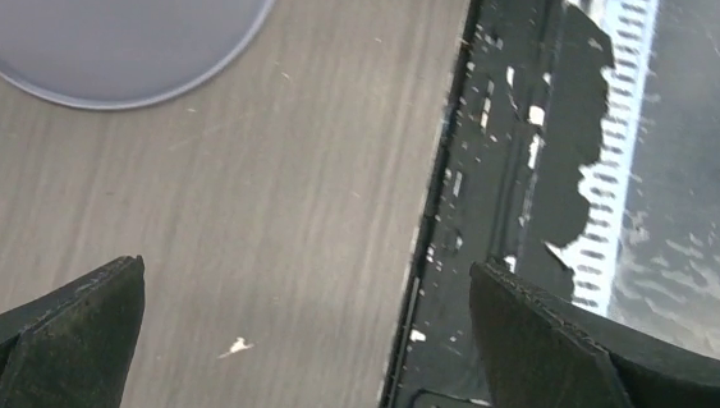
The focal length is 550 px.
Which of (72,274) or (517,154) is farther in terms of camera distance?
(517,154)

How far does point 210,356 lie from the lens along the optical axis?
360mm

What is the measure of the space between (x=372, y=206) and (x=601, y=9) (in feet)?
0.74

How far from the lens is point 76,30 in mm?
292

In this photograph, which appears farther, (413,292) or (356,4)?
(356,4)

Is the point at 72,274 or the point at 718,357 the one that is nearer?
the point at 72,274

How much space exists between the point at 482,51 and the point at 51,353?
37.5 cm

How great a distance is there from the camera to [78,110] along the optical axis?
376 millimetres

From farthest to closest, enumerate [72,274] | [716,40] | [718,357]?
[716,40] → [718,357] → [72,274]

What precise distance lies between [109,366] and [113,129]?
0.30m

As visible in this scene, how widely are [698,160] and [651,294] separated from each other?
0.10m

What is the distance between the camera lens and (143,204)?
370 millimetres

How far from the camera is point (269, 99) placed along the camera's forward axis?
391mm

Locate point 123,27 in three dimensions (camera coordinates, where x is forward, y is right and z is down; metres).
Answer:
(0.302, -0.134, -0.100)

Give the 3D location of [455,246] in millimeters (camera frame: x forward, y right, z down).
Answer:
(387, 65, 29)

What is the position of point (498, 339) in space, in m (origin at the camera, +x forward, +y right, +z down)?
(0.128, 0.031, 0.031)

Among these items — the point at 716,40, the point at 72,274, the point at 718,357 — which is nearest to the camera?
the point at 72,274

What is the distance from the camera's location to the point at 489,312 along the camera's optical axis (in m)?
0.14

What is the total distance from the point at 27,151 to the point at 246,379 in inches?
8.64

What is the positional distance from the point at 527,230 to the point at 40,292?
1.098ft

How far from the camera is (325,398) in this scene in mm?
363

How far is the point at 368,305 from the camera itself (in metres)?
0.38

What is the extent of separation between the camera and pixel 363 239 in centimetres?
38.2
